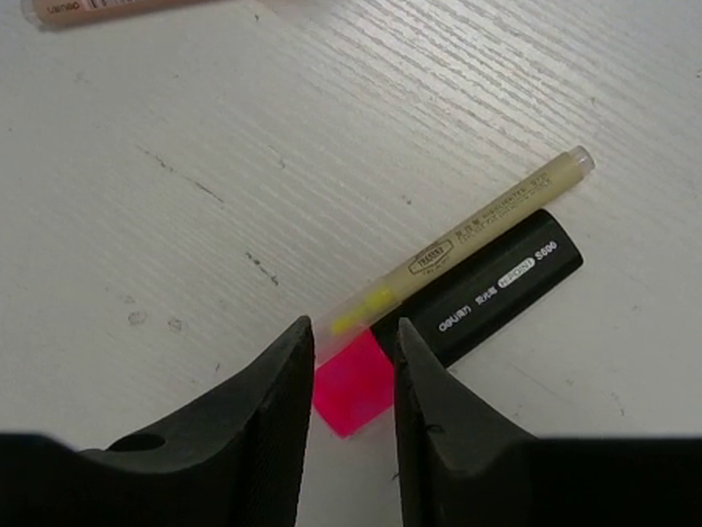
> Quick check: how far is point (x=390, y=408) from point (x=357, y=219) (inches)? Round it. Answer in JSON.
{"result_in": 3}
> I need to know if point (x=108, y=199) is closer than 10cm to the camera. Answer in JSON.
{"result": false}
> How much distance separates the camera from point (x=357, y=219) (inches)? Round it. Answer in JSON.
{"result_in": 9}
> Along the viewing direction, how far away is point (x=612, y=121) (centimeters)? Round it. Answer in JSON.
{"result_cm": 20}
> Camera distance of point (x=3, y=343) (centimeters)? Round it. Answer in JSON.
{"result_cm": 24}
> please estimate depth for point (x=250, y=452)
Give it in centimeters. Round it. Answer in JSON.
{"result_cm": 8}
